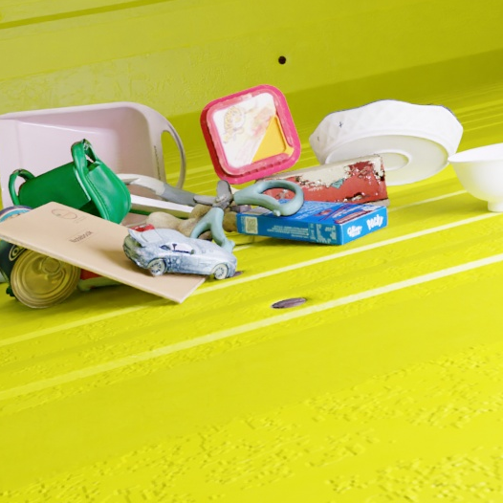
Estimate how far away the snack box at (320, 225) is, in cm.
100.5
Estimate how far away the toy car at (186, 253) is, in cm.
87.6
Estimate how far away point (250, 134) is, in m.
1.119
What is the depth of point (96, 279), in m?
1.006
